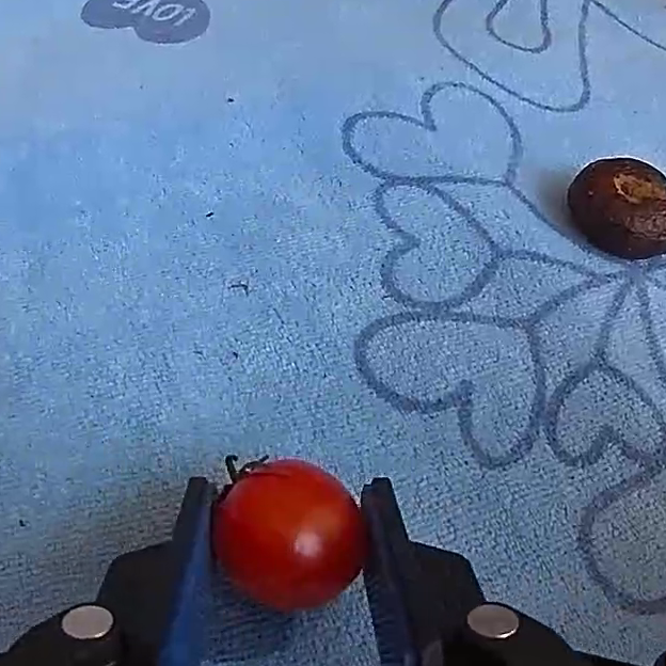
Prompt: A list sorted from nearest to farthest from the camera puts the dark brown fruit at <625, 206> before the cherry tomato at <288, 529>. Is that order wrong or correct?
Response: Wrong.

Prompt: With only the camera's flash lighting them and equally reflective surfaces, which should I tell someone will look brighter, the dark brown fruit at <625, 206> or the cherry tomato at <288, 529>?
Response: The cherry tomato.

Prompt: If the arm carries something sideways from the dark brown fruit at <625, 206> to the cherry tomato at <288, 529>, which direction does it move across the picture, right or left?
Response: Left.

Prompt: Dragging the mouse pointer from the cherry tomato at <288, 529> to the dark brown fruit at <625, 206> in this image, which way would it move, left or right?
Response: Right.

